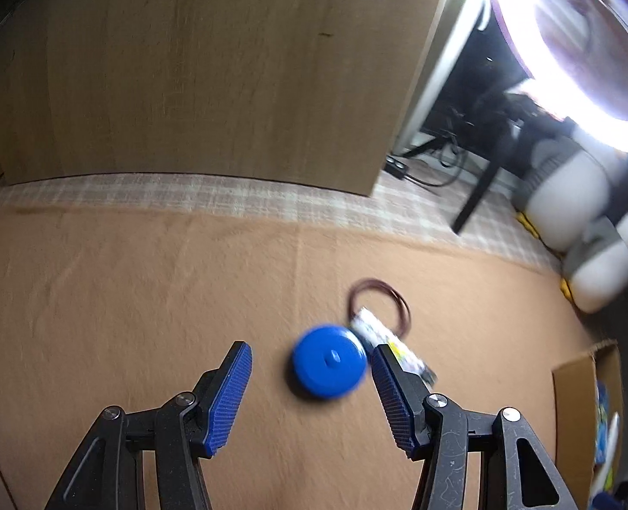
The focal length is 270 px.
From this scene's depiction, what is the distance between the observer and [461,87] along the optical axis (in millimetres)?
266

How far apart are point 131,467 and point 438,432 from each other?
9.3cm

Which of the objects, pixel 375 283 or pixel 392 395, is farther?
pixel 375 283

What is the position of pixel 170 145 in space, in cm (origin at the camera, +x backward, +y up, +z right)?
(-22.2, 11.2, -14.1)

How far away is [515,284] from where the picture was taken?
0.264 meters

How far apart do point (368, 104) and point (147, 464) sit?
0.328 m

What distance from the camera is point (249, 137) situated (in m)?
0.228

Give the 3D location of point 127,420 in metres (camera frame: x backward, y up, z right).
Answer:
(-0.060, -0.054, -0.063)

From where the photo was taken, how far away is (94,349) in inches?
5.46

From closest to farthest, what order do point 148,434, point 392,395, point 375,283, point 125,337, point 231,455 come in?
1. point 148,434
2. point 392,395
3. point 231,455
4. point 125,337
5. point 375,283

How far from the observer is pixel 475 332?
21.4cm

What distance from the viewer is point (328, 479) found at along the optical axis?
0.423 feet

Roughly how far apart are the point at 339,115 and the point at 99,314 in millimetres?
261

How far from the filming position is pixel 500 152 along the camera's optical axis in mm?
237

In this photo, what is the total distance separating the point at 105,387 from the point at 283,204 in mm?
221

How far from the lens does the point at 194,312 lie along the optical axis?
175 mm

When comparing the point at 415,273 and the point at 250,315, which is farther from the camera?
the point at 415,273

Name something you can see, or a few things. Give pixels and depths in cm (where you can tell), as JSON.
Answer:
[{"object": "dark hair tie", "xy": [380, 298]}, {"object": "patterned lighter", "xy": [394, 343]}, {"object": "blue round disc", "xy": [330, 362], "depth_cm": 16.3}]
